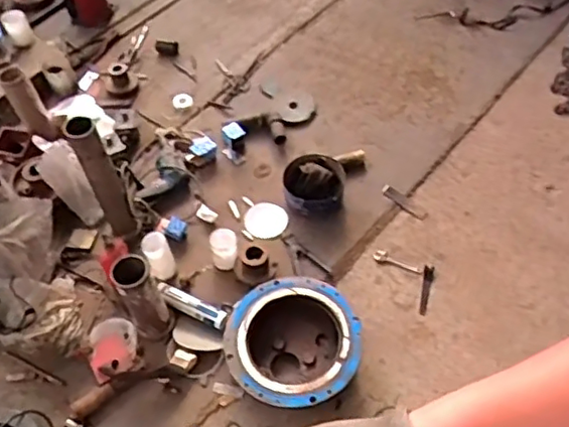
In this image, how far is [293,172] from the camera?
216.1 cm

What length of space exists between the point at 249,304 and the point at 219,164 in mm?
753

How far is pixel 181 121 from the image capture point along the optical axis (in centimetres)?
251.1

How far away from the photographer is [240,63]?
2815 millimetres

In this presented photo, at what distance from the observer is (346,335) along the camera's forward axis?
66.61 inches

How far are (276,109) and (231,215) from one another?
2.130 ft

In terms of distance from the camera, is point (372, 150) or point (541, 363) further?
point (372, 150)

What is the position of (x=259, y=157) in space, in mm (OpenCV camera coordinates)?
(-92, -208, 2344)

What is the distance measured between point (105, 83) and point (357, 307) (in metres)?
1.561

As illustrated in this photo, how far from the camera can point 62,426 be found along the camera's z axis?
5.486 ft

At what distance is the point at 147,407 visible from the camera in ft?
5.538

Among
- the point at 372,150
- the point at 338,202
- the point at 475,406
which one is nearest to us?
the point at 475,406

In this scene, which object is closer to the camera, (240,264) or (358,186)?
(240,264)

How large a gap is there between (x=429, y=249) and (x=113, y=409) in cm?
108.6

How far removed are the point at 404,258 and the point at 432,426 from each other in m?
1.619

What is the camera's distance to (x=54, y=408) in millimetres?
1705

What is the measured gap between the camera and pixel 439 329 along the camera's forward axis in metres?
1.808

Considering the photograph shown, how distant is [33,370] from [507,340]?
136.9cm

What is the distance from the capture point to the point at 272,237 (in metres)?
2.077

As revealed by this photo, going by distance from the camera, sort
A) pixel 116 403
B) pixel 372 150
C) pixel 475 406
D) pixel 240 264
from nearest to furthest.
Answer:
pixel 475 406 → pixel 116 403 → pixel 240 264 → pixel 372 150

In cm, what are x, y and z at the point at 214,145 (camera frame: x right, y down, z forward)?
(-26.3, -25.5, 237.5)

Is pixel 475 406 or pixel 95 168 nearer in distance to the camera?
pixel 475 406

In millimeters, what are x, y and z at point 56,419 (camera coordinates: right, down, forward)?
(-613, 557, 1689)
